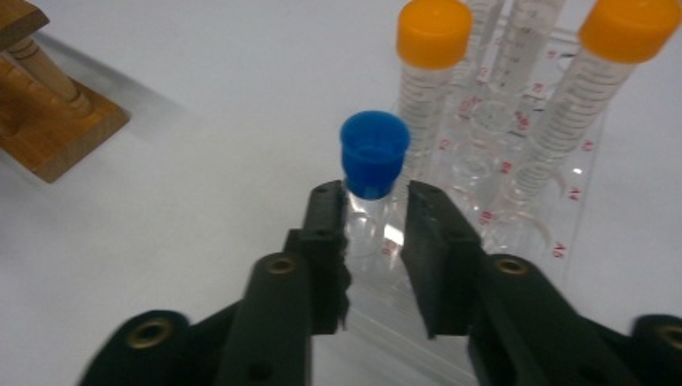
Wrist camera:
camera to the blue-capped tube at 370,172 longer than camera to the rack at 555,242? No
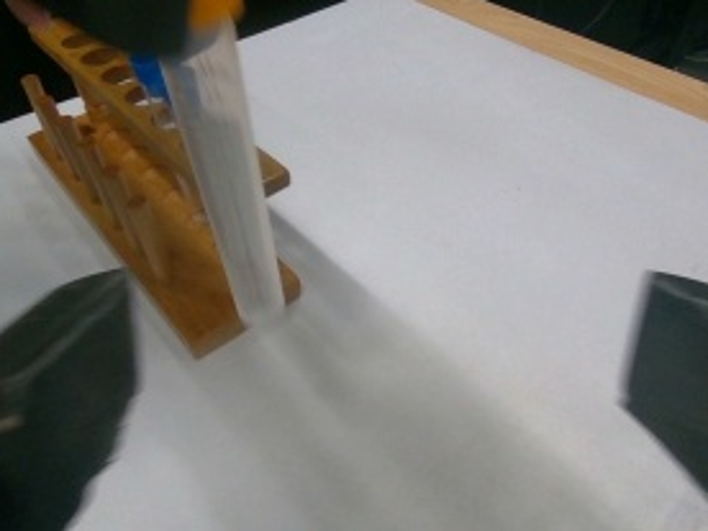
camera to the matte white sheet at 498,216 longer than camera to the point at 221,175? Yes
